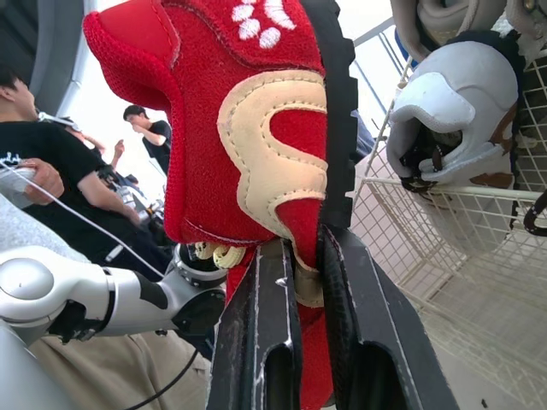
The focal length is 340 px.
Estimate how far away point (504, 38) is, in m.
0.191
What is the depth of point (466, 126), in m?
0.191
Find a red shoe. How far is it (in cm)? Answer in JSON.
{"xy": [234, 70], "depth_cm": 8.2}
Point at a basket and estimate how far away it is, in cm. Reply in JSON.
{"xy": [479, 302], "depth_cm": 30.8}
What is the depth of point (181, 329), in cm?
38.4
